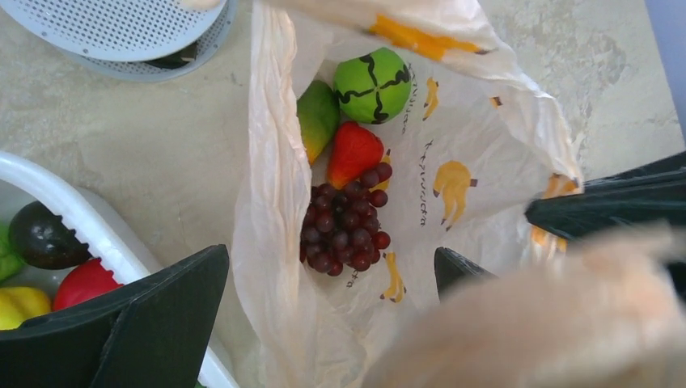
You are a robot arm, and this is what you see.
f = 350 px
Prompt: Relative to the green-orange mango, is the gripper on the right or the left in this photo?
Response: Right.

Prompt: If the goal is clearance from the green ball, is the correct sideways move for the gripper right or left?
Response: Left.

